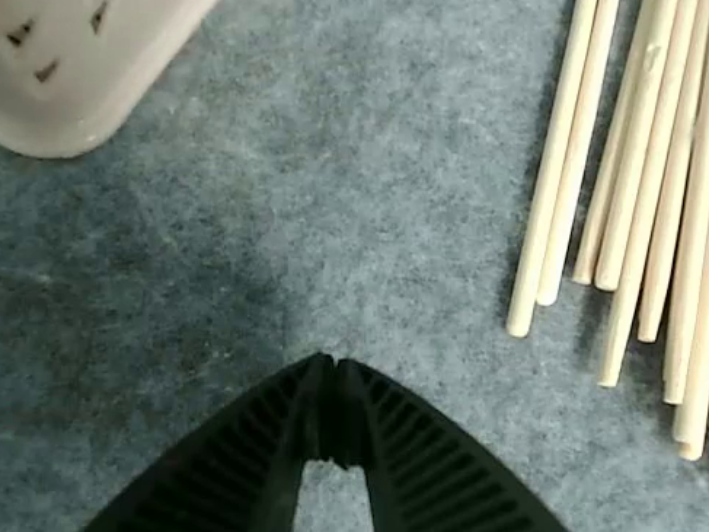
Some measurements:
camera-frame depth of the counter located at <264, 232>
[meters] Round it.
0.16 m

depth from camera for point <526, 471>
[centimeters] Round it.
15 cm

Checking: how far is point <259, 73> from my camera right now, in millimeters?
166 mm

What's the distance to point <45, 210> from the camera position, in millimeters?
155 mm

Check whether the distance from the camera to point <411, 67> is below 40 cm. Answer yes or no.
yes

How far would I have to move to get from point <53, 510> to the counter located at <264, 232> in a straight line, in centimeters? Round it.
7 cm

